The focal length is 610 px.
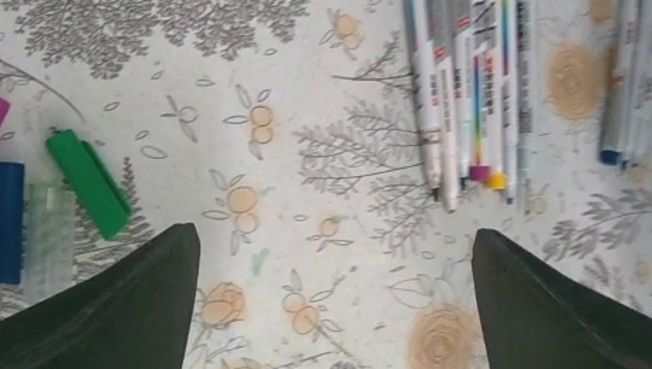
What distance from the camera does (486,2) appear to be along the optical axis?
0.310 meters

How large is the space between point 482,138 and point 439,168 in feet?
0.098

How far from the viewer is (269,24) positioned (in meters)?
0.264

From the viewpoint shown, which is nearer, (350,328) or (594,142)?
(350,328)

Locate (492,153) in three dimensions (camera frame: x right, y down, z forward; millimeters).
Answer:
(85, -16, 310)

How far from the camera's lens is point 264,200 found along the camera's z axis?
0.263m

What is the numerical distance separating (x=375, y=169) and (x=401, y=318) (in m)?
0.073

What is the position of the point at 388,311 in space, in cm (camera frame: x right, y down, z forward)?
(3.0, 6.0, 29.1)

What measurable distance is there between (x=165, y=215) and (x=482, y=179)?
0.157 metres

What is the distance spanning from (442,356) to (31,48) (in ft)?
0.751

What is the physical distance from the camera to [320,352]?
10.83 inches

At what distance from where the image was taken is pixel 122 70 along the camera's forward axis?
0.237 metres

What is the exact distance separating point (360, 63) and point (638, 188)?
0.693ft

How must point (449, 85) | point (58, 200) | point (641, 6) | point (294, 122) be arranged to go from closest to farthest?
point (58, 200), point (294, 122), point (449, 85), point (641, 6)

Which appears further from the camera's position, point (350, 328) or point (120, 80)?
point (350, 328)

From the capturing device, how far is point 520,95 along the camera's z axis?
32.0 cm

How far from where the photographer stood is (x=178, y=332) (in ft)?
0.433

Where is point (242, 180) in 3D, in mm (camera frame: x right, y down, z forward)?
(-35, -2, 259)

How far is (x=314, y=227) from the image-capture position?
0.274 metres

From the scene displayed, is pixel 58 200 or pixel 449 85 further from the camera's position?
pixel 449 85

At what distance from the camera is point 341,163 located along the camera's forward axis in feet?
0.919

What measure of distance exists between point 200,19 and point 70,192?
3.38 inches

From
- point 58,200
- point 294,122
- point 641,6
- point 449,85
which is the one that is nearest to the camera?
point 58,200
